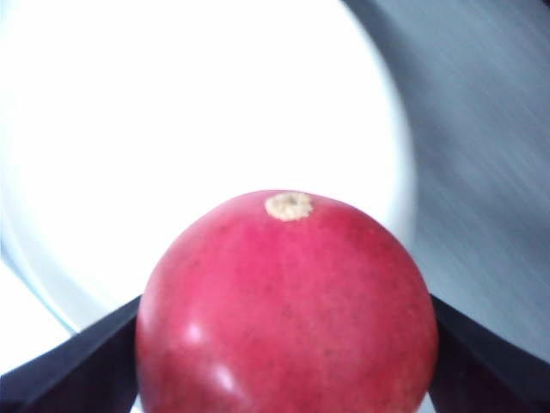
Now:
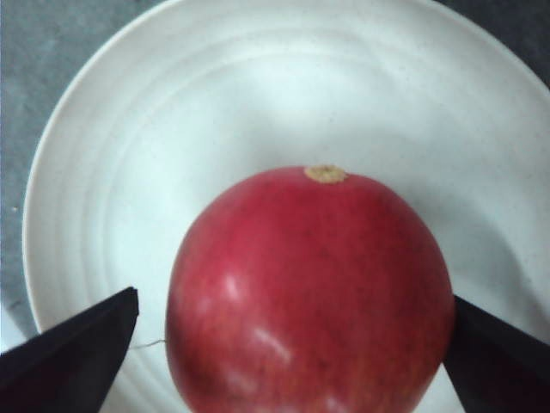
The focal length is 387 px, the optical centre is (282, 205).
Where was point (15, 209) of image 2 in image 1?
out of view
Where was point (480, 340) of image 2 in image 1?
on the gripper
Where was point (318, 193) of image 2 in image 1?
moved
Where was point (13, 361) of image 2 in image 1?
on the gripper
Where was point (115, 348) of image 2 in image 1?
on the gripper
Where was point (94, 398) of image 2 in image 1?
on the gripper
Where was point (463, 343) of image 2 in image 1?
on the gripper
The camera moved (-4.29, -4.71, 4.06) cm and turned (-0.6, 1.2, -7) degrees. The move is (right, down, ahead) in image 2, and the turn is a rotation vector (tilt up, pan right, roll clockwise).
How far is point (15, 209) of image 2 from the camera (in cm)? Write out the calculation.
In image 1: out of view, so can't triangulate
Depth ~ 18.2 cm
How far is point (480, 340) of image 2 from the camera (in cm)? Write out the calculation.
In image 1: it moves with the camera, so can't triangulate
Depth ~ 8.9 cm
